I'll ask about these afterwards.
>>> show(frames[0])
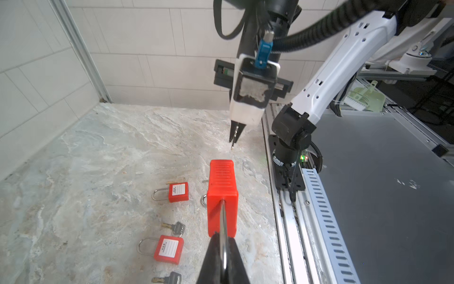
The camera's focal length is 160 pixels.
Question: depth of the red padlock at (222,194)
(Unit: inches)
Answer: About 4.0 in

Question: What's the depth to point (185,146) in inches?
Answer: About 20.5 in

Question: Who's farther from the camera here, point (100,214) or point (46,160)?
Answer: Point (46,160)

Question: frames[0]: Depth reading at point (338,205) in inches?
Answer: About 14.8 in

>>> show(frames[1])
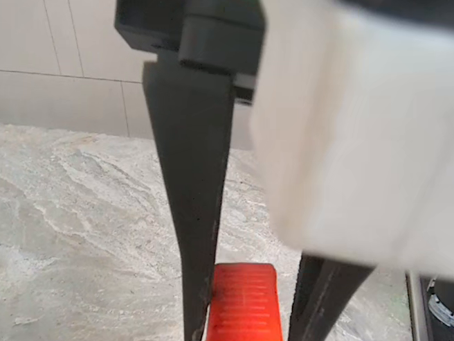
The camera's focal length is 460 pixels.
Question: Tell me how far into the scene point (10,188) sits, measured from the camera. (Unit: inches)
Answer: About 23.9 in

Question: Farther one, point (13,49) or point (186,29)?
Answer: Point (13,49)

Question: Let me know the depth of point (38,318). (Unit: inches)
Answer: About 17.0 in

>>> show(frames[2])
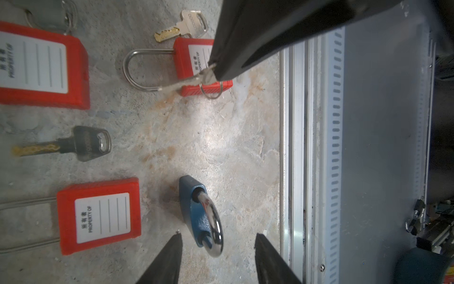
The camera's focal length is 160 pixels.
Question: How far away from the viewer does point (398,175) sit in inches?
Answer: About 14.2 in

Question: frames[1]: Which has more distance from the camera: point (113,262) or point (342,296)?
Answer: Point (113,262)

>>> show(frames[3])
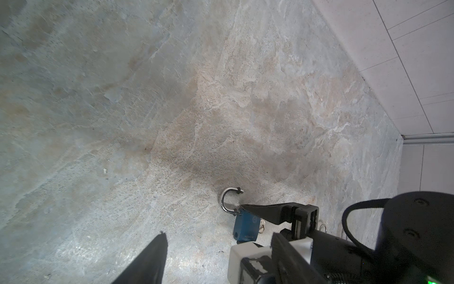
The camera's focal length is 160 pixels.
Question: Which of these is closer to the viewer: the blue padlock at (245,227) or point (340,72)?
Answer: The blue padlock at (245,227)

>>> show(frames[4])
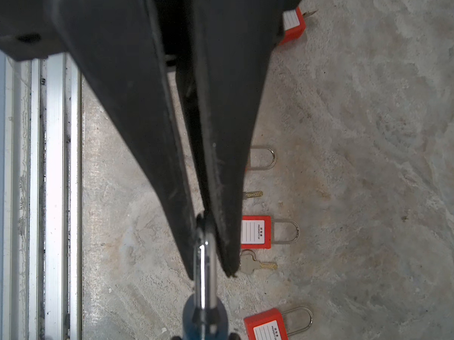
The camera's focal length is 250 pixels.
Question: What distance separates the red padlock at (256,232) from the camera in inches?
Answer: About 12.4 in

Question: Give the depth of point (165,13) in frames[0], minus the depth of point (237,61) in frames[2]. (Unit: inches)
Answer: 18.3 in

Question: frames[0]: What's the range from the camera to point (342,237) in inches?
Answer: About 12.9 in

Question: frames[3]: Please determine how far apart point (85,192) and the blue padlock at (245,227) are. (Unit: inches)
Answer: About 8.3 in

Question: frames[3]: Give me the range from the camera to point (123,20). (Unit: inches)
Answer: About 7.3 in

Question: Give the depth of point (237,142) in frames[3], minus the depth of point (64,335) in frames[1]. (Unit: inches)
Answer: -6.0 in

